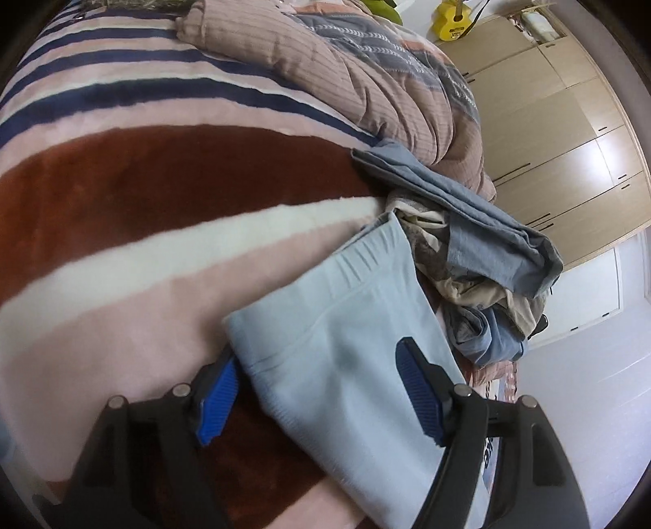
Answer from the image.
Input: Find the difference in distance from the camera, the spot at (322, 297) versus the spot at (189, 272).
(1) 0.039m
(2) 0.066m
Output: 1
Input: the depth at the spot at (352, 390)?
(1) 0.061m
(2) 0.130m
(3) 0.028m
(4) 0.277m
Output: 2
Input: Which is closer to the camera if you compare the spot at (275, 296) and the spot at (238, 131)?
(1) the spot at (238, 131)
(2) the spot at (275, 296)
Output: 2
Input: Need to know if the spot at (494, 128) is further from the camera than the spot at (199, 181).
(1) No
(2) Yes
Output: 2
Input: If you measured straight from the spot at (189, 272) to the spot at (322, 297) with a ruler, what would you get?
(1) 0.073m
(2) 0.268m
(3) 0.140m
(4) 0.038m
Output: 1
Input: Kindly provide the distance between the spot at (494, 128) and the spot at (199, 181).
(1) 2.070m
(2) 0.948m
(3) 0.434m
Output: 1
